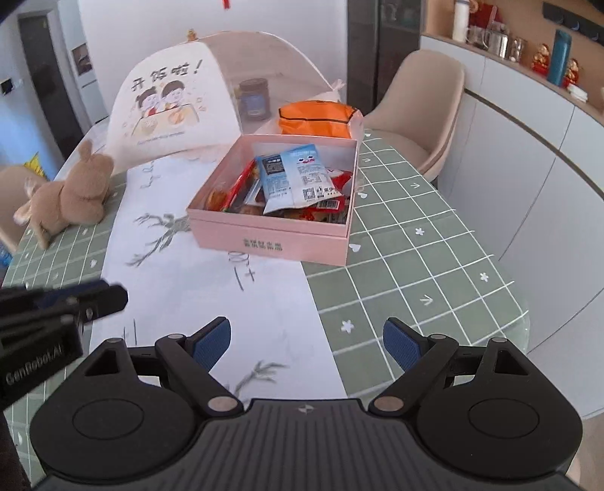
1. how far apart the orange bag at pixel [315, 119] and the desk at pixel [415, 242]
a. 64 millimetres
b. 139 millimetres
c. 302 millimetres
c
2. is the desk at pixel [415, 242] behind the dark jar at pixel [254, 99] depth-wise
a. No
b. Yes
a
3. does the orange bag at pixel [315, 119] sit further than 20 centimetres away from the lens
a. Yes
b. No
a
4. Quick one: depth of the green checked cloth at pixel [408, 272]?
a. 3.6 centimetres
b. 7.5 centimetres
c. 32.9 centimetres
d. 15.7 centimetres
c
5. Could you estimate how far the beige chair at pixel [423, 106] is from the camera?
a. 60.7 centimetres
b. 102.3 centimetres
b
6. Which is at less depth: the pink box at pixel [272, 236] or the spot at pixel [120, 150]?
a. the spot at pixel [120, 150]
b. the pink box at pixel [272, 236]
b
